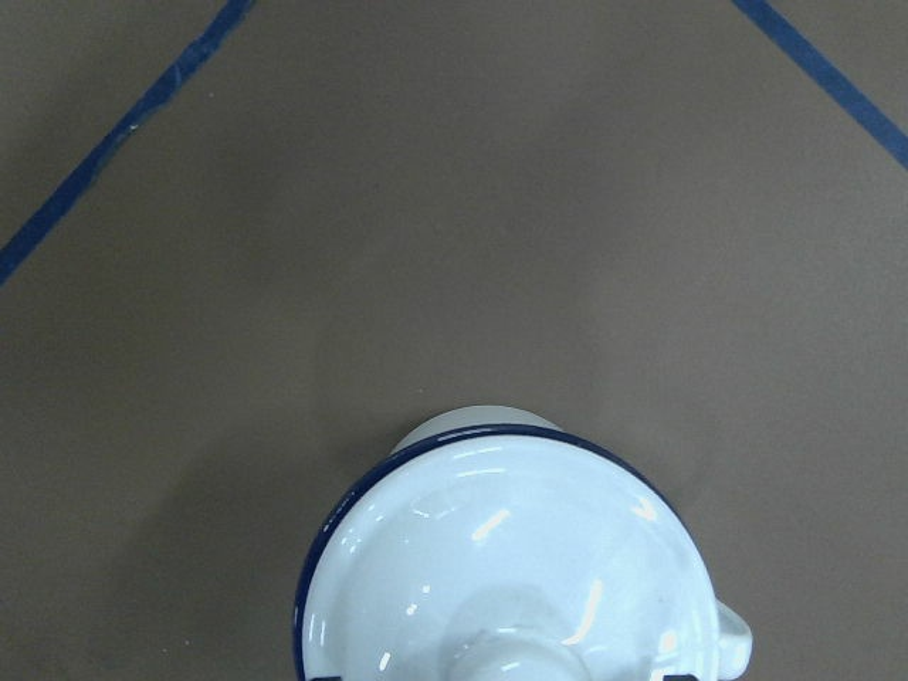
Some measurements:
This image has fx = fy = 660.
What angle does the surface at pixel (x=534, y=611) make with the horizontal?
21 deg
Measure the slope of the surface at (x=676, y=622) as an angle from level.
20 deg
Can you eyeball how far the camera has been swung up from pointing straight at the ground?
1 deg
